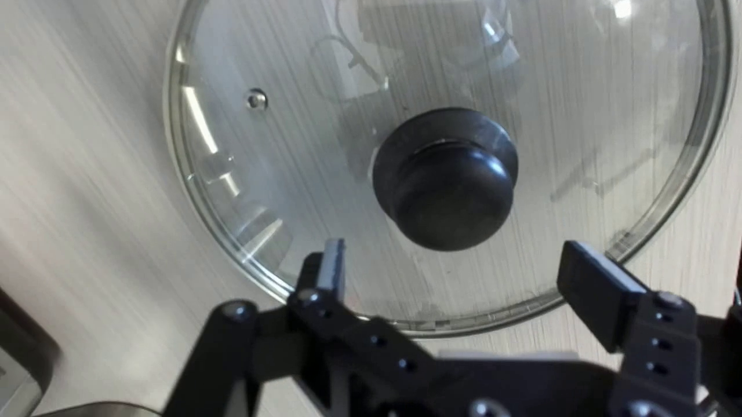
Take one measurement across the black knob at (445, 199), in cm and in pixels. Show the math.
True size ≈ 5.9 cm
Opposite edges: (445, 109), (445, 250)
Size in the image = 250 − 109 = 141 px
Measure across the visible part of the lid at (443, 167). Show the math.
True size ≈ 25.3 cm
Opposite edges: (177, 167), (700, 167)
Size in the image = 700 − 177 = 523 px
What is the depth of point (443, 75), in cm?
18.2
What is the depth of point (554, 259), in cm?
23.4
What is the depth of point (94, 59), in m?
0.186
